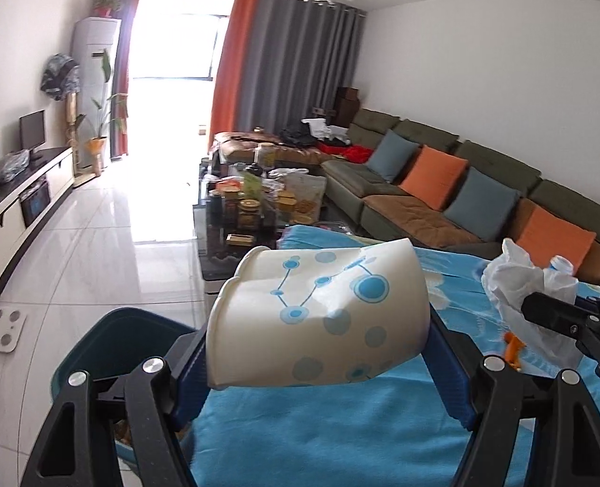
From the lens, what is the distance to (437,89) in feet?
7.264

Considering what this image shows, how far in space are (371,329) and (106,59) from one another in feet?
11.358

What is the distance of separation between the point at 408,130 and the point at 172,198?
2.138 m

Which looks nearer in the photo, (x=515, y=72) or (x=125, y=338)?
(x=125, y=338)

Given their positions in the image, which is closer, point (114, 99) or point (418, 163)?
point (418, 163)

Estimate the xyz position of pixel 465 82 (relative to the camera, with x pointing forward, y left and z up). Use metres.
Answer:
(1.902, -1.395, 1.374)

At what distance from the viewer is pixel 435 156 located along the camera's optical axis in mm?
1846

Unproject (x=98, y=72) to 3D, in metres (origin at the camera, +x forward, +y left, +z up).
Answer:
(2.071, 2.148, 1.711)

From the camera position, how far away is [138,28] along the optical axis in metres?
2.377

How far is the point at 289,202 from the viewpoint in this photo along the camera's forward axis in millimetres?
1103

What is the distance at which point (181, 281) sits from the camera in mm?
1437

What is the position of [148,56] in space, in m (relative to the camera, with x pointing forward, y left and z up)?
(2.667, 1.921, 2.252)

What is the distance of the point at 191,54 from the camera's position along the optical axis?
2.864 metres

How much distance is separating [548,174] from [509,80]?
2.628ft

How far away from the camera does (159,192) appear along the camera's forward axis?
2370 mm

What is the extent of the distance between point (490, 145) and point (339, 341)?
2359 mm

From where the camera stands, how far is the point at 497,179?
5.019 feet

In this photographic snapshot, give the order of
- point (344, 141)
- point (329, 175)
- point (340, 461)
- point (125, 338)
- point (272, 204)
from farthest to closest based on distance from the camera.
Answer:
point (344, 141)
point (329, 175)
point (272, 204)
point (125, 338)
point (340, 461)

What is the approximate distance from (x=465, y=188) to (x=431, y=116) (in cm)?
112.1

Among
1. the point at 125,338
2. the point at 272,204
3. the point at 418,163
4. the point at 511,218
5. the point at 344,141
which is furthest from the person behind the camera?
the point at 344,141

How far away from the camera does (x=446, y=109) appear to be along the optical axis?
2150 mm

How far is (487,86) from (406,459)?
2.519m
